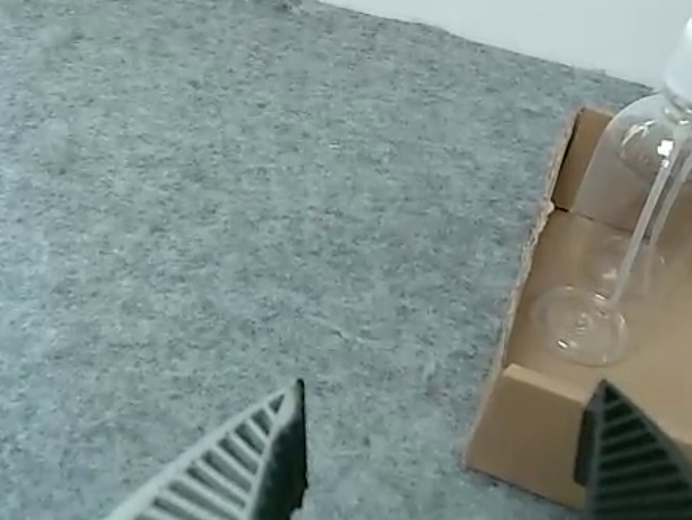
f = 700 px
**Is the camera more than 6.4cm away from pixel x=269, y=454? Return a boolean.**
True

**Is the camera more than 50cm away from pixel x=557, y=491? Return a boolean.**
False

**Is the camera more than 23cm away from pixel x=242, y=449? Return a boolean.**
False

